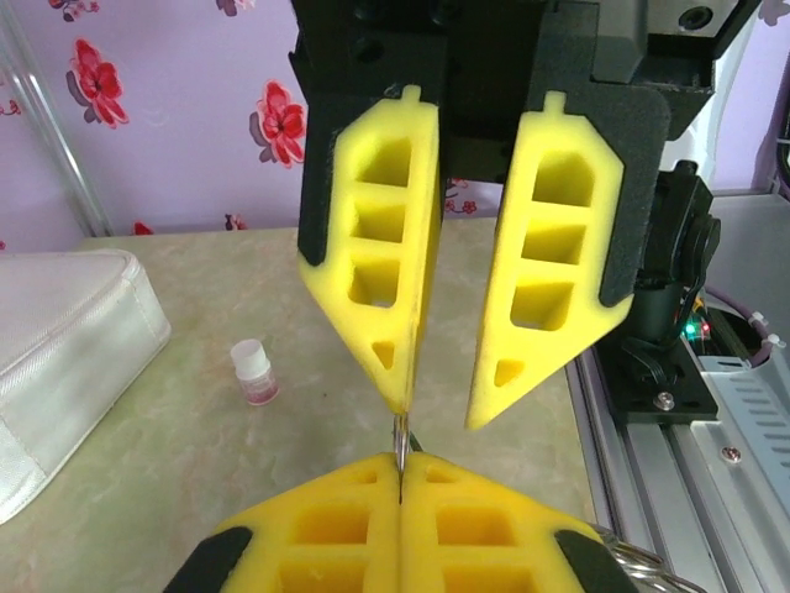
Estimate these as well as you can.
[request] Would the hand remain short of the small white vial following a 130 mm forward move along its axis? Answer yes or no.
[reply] Yes
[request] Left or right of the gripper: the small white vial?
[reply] Left
